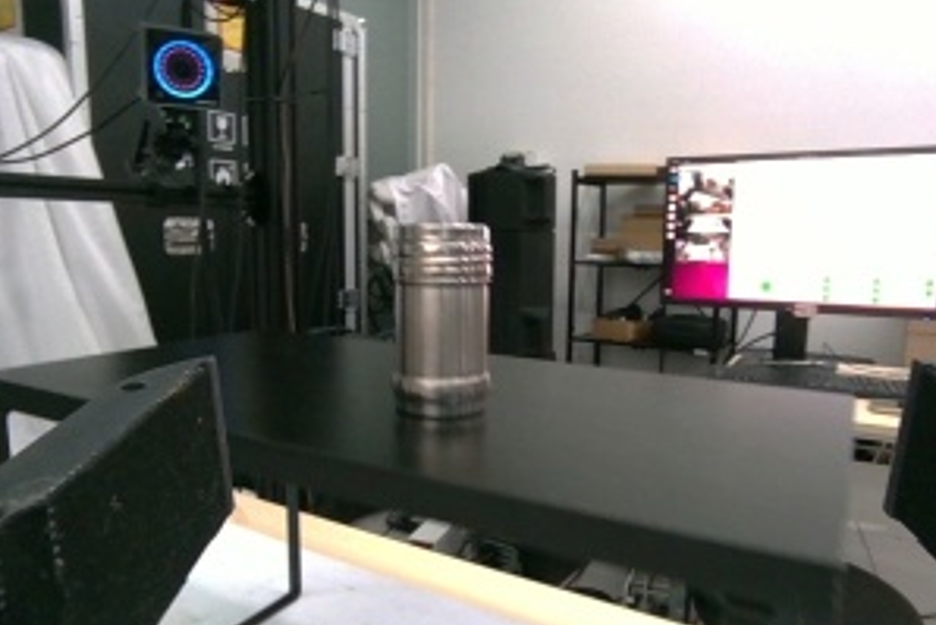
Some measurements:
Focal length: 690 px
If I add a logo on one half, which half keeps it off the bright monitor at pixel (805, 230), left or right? left
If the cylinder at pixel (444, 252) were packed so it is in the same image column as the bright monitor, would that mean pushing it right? yes
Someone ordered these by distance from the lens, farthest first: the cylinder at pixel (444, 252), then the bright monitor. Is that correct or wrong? wrong
